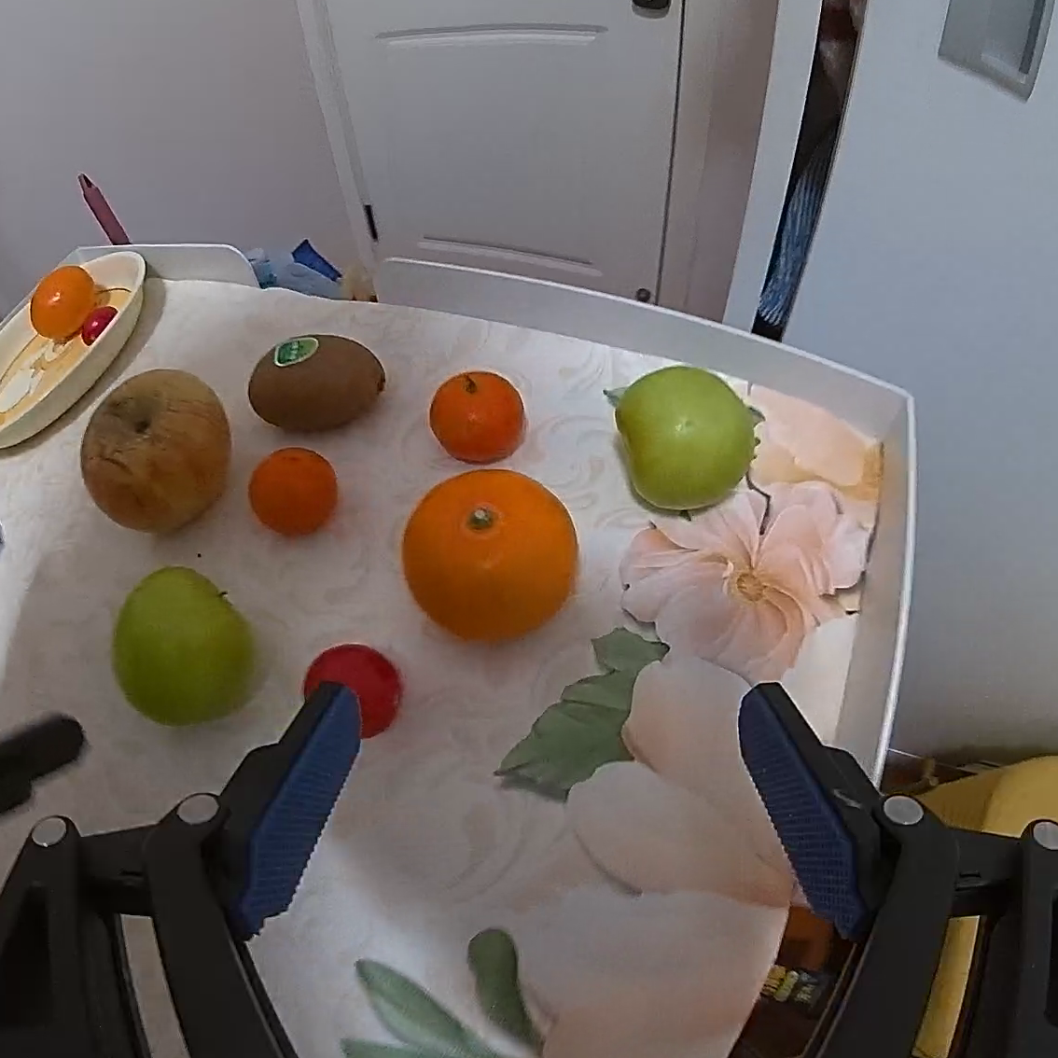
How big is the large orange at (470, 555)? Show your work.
Actual span ≈ 5.5 cm
Endpoints: (402, 555), (577, 555)
Span in pixels = 577 − 402 = 175 px
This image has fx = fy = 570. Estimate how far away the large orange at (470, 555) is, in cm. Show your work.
Distance from the camera = focal length × actual span ÷ span in pixels = 570 × 5.5 ÷ 175 = 17.9 cm
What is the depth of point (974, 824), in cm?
42.7
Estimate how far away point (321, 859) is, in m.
0.158
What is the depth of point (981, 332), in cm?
22.4
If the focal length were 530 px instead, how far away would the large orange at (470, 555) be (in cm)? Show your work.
Distance from the camera = focal length × actual span ÷ span in pixels = 530 × 5.5 ÷ 175 = 16.7 cm
